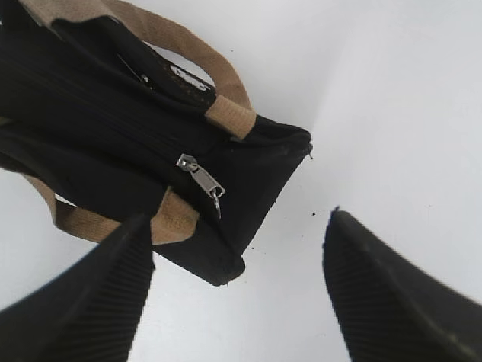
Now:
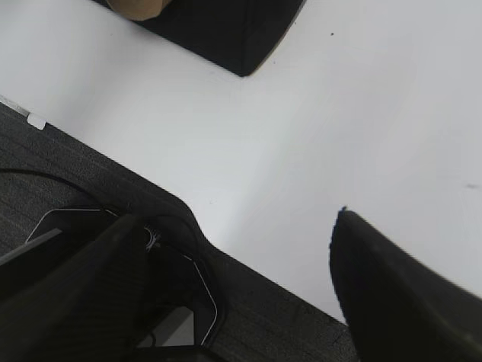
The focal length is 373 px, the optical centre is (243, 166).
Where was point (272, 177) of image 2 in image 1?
out of view
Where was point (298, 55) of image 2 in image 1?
[282, 240]
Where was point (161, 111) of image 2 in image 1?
hidden
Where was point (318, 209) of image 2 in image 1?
out of view
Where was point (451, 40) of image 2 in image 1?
[446, 226]
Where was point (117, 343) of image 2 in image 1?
on the gripper
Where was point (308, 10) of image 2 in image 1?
[293, 185]
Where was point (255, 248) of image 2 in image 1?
out of view
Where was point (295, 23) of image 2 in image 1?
[278, 201]
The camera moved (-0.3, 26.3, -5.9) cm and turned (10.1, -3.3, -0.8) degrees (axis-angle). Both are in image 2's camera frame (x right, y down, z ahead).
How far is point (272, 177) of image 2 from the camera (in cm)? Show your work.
In image 1: out of view, so can't triangulate
Estimated depth ≈ 38.7 cm
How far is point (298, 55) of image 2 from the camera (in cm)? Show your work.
In image 1: (282, 240)
Lens distortion: small
With the camera's turn undone = (282, 240) rotated by (-10.1, 3.3, 0.8) degrees = (305, 313)
Parallax in y = 313 - 55 = 258 px
Pixels from centre = 313 - 166 = 147 px
Depth = (focal length · move down - pixels from centre · move ahead) / parallax = (373 · 26.3 - 147 · (-5.9)) / 258 = (9809.9 - (-867.3)) / 258 = 10677.2 / 258 = 41.4 cm
